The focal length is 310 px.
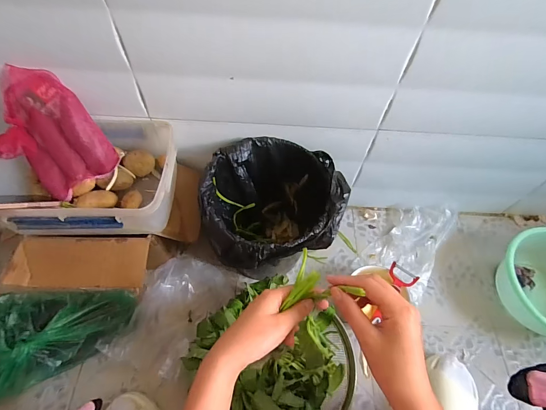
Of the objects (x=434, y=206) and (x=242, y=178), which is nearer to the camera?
(x=242, y=178)

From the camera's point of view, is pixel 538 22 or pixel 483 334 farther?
pixel 483 334

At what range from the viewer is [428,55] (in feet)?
2.585

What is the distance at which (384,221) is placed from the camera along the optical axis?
2.833 ft

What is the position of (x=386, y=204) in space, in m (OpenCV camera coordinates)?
(0.342, -0.001, 0.930)

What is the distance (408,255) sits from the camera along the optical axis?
80.6 centimetres

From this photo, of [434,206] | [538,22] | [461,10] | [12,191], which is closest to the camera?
[12,191]

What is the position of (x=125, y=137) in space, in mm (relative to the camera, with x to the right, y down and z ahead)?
(-293, -134, 612)

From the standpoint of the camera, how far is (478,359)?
701mm

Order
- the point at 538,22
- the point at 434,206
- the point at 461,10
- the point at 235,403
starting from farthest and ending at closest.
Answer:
the point at 434,206 → the point at 461,10 → the point at 538,22 → the point at 235,403

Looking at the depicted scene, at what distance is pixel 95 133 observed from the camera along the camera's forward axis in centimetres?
57.0

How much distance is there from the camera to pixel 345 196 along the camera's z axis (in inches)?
21.51

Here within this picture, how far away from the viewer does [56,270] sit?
0.552m

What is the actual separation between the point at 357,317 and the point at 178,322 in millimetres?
501

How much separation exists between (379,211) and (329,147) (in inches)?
9.14

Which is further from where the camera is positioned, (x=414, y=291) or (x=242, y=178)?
(x=414, y=291)

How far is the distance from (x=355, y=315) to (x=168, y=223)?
0.425 m

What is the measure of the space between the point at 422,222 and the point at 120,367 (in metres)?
0.798

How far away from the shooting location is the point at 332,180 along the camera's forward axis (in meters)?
0.569

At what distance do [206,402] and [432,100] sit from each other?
867 millimetres

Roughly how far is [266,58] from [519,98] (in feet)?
1.946

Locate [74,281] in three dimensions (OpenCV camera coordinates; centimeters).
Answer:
(-35.0, 13.5, 54.5)

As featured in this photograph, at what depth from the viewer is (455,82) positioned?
78.6cm
